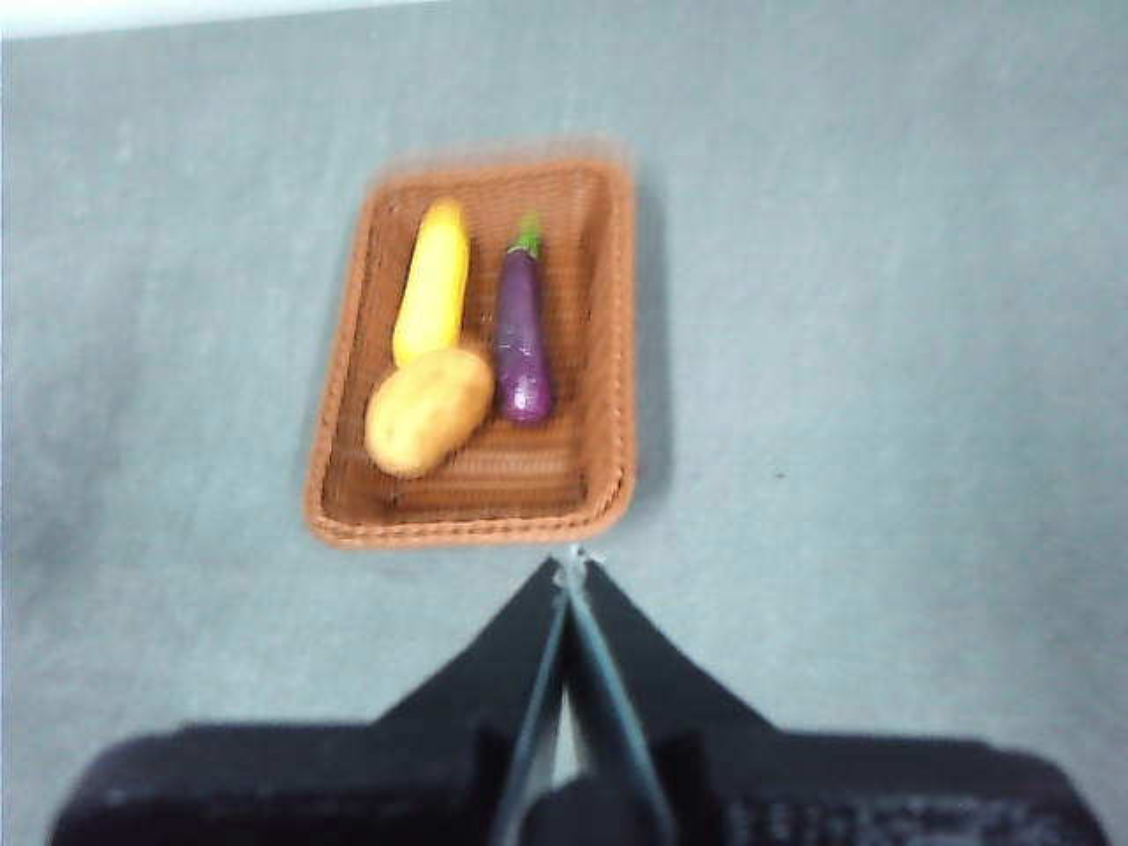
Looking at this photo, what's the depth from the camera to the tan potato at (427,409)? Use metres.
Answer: 0.471m.
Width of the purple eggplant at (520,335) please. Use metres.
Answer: 0.030m.
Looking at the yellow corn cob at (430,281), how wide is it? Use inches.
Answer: 1.6in.
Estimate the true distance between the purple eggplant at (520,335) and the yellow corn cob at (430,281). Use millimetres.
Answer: 81mm.
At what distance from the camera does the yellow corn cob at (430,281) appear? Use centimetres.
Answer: 53.8cm.
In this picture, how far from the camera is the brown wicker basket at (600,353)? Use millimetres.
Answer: 504mm.
